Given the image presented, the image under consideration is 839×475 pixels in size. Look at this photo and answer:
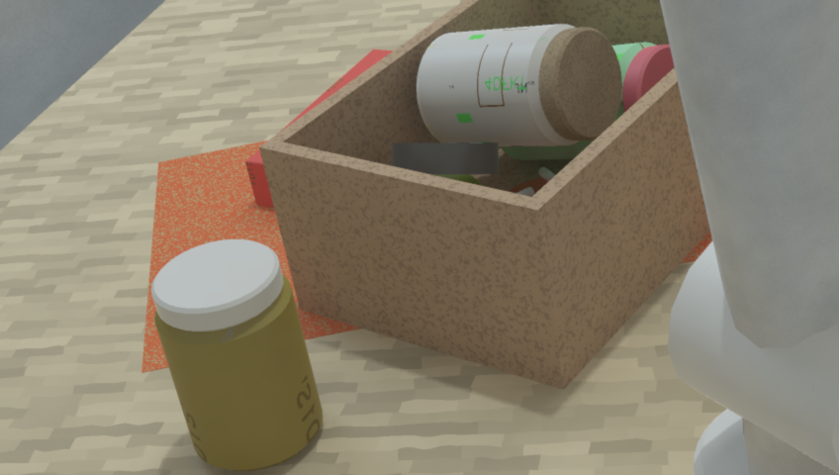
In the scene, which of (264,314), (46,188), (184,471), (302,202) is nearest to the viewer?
(264,314)

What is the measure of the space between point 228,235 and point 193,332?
0.918 feet

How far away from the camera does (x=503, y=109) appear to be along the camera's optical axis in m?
0.928

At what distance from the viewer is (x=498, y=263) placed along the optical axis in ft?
2.714

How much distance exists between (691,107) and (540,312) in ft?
0.836

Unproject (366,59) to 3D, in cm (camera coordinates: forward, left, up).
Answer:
(118.3, 4.2, 14.0)

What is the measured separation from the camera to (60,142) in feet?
4.057

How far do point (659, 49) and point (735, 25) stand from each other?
0.416 m

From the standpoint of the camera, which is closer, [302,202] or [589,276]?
[589,276]

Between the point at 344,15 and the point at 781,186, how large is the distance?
2.699ft

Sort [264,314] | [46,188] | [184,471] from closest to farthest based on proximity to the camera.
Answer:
[264,314], [184,471], [46,188]

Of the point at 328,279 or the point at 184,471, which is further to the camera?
the point at 328,279

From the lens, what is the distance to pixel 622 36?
106.5 cm

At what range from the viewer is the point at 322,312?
0.951 metres

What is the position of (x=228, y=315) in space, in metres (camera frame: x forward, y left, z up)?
(0.777, 0.099, -0.040)

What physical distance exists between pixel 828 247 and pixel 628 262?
0.904 ft

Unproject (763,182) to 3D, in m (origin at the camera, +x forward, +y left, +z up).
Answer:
(0.590, -0.135, 0.022)

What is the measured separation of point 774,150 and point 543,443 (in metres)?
0.283

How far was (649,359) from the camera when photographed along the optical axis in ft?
2.823

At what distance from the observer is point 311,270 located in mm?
935

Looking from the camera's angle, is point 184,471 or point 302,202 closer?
point 184,471

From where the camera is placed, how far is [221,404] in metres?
0.803

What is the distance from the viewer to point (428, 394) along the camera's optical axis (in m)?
0.867
